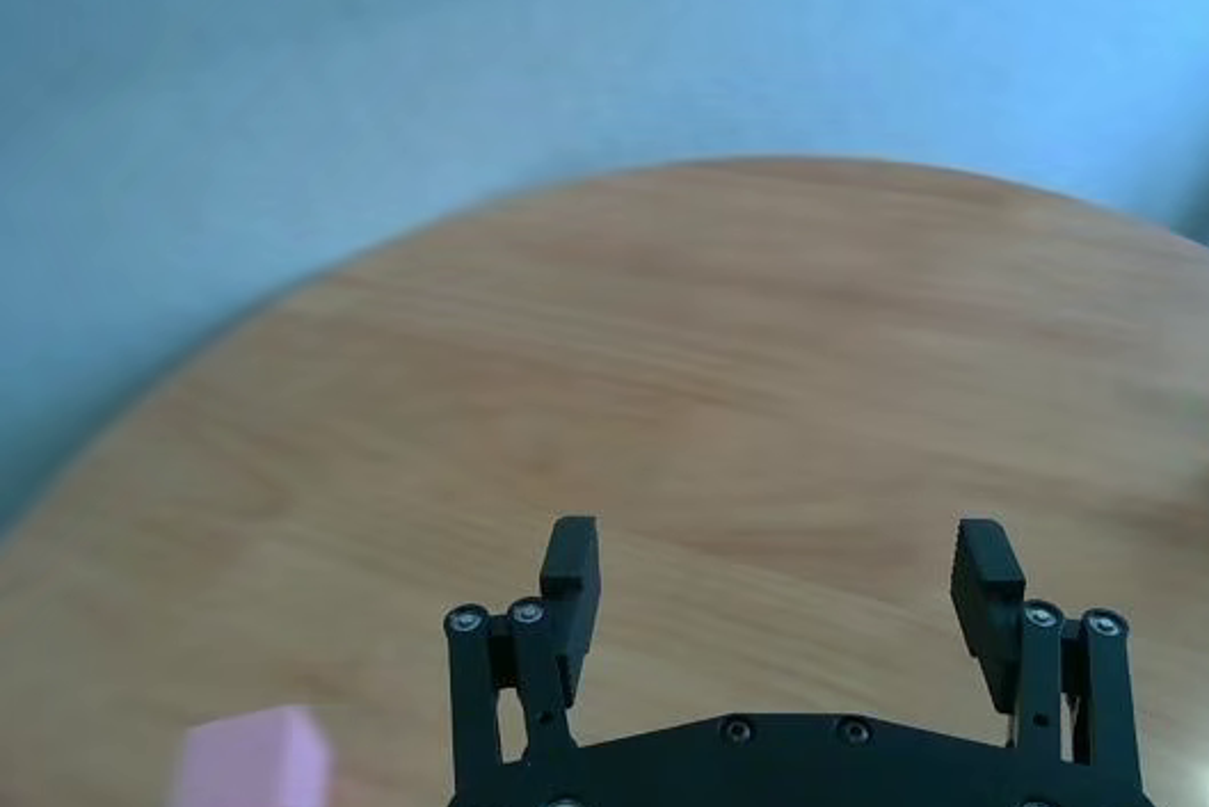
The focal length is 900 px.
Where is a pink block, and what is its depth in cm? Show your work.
Pixel: (252, 782)
Endpoints: (174, 781), (327, 781)
Size in the image = 327 - 174 = 153 px
Actual size ≈ 4.1 cm
Distance = focal length · actual size / size in the image = 900 · 4.1 / 153 = 24.1 cm
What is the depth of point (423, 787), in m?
0.266
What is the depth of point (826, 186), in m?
0.533
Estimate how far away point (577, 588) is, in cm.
15.9
